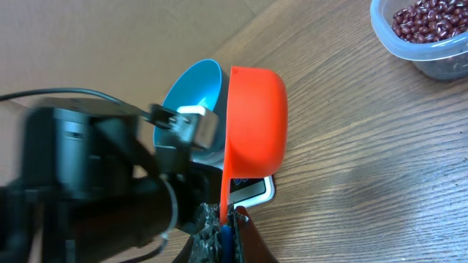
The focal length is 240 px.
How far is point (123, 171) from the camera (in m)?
0.16
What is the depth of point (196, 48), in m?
0.63
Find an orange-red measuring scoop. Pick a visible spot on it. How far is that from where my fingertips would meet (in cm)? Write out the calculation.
Where the fingertips would meet: pixel (231, 217), depth ≈ 9.5 cm
Orange-red measuring scoop: pixel (255, 120), depth ≈ 9.4 cm
Forward = object depth − fingertip depth = 9.4 − 9.5 = -0.1 cm
Right of the fingertips ≈ 0.9 cm
Down from the fingertips ≈ -3.9 cm
Total distance = √(forward² + right² + down²) = √((-0.1)² + 0.9² + (-3.9)²) = 4.0 cm
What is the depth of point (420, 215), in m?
0.20
